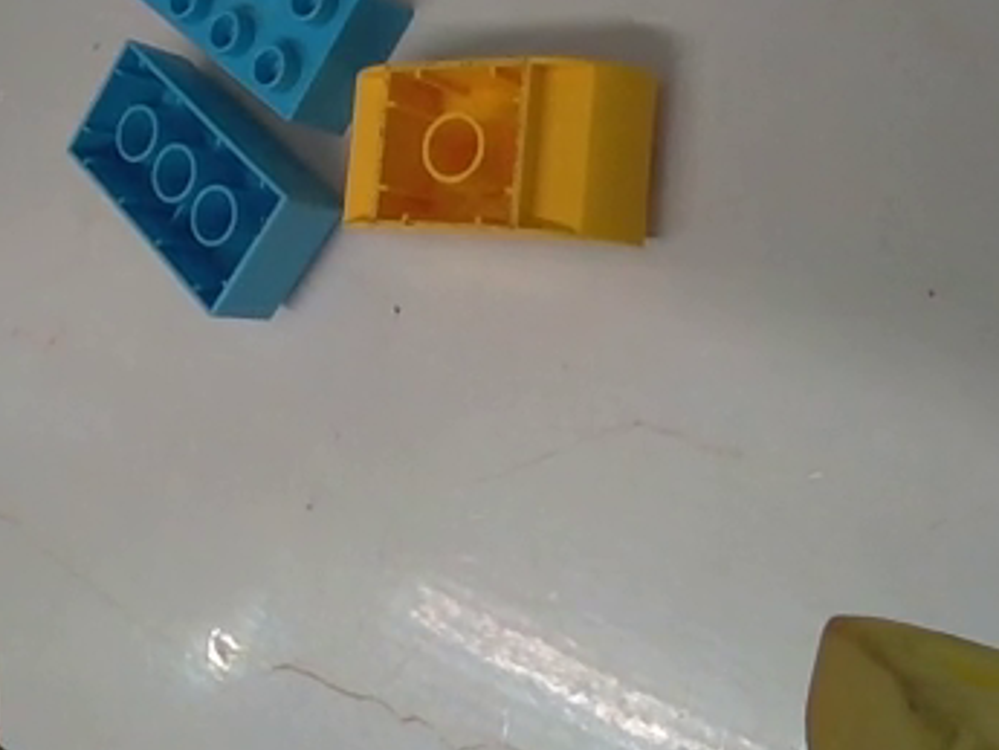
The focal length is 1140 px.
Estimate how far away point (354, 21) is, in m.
0.233
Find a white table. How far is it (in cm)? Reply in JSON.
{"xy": [855, 438], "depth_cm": 18.6}
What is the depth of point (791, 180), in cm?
19.5
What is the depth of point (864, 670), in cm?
8.5
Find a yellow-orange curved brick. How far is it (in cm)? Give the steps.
Pixel: (502, 149)
Opposite edges: (352, 133), (652, 155)
Size in pixels = √((652 − 352)² + (155 − 133)²) = 301 px
Actual size ≈ 5.8 cm
Distance from the camera = focal length × actual size / size in pixels = 1140 × 5.8 / 301 = 22.0 cm
